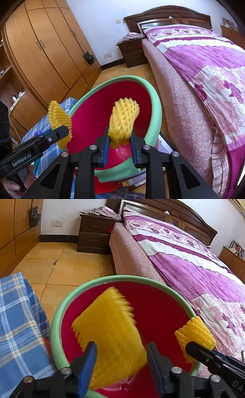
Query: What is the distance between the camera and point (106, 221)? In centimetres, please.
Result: 144
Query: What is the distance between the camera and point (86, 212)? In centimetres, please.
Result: 142
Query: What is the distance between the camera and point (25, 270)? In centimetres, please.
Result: 113
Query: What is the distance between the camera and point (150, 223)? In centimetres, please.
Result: 149
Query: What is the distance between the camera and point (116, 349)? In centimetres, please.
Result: 13
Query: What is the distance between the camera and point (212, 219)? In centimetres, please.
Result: 180
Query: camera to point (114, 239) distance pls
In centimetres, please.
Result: 133
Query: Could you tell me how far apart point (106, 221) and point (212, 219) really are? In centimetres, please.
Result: 201
